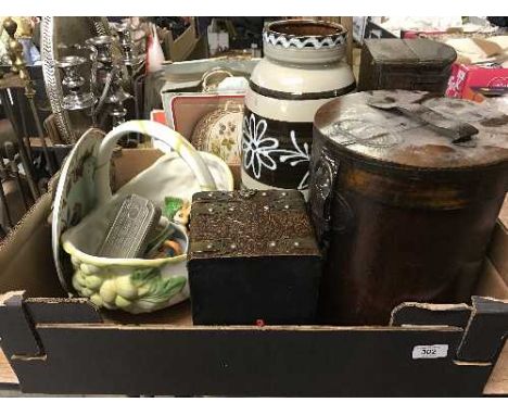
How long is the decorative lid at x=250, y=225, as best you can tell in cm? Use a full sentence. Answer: End to end, the decorative lid at x=250, y=225 spans about 16.3 cm.
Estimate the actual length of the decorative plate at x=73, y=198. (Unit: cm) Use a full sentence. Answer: A ruler laid along the decorative plate at x=73, y=198 would read about 25.1 cm.
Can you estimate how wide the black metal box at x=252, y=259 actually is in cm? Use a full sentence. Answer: For the black metal box at x=252, y=259, the width is 17.8 cm.
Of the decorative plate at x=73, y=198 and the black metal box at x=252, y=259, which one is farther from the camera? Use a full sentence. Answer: Comparing the decorative plate at x=73, y=198 and the black metal box at x=252, y=259, the more distant object is the decorative plate.
